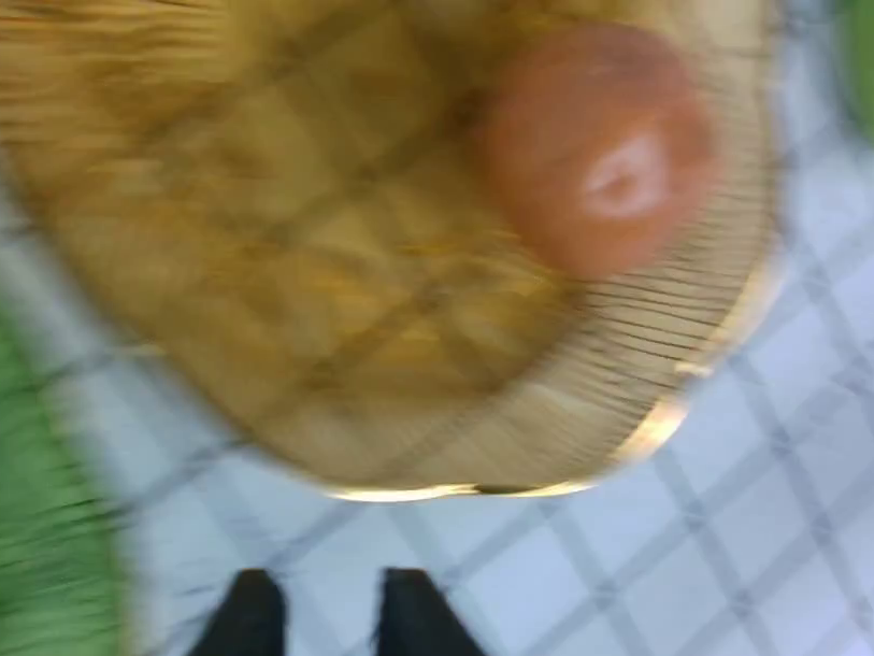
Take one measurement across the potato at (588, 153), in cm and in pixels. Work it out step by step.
Actual span ≈ 6.9 cm
Endpoints: (492, 197), (704, 102)
Span in the image = sqrt((704 - 492)^2 + (197 - 102)^2) = 232 px
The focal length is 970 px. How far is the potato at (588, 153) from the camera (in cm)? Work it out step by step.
Distance = focal length * actual span / span in the image = 970 * 6.9 / 232 = 28.8 cm
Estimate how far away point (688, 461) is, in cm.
35.7
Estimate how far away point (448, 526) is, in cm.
32.0
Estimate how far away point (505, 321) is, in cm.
32.3
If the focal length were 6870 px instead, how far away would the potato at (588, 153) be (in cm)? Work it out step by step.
Distance = focal length * actual span / span in the image = 6870 * 6.9 / 232 = 204.3 cm
